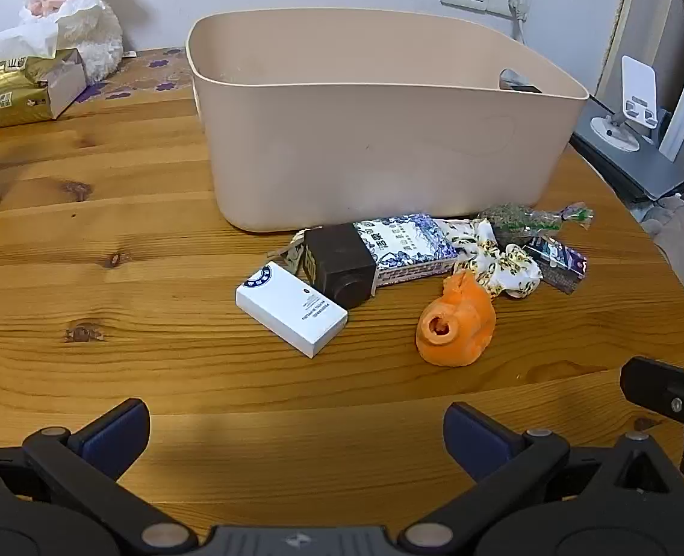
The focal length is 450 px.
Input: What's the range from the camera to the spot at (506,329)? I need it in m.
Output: about 0.279 meters
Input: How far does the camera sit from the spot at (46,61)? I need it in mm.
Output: about 409 millimeters
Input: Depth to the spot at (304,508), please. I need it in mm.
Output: about 189 millimeters
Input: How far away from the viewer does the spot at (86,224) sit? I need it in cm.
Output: about 30.8 centimeters
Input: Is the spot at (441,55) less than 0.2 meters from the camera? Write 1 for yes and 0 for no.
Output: 0
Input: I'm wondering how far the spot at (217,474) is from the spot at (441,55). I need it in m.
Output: about 0.442 meters
